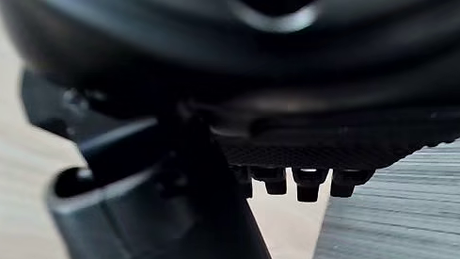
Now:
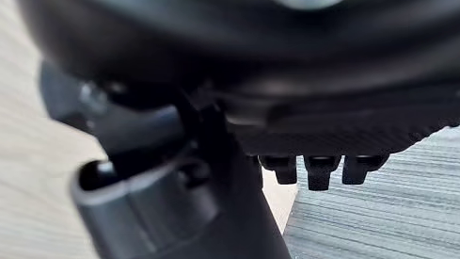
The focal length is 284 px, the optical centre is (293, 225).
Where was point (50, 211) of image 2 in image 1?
hidden
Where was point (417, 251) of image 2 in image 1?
out of view
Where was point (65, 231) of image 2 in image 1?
hidden
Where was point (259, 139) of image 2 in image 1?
on the gripper
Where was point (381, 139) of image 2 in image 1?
on the gripper
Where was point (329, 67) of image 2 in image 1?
on the gripper
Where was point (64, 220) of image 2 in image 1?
hidden
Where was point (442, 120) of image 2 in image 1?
on the gripper
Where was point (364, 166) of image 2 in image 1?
on the gripper
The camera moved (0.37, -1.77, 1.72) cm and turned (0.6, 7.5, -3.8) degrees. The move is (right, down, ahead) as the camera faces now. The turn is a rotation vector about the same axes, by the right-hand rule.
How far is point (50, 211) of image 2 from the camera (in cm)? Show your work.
Match in image 1: hidden, so can't triangulate
Estimated depth ≈ 26.6 cm
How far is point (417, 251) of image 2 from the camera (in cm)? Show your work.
Match in image 1: out of view, so can't triangulate
Estimated depth ≈ 58.3 cm
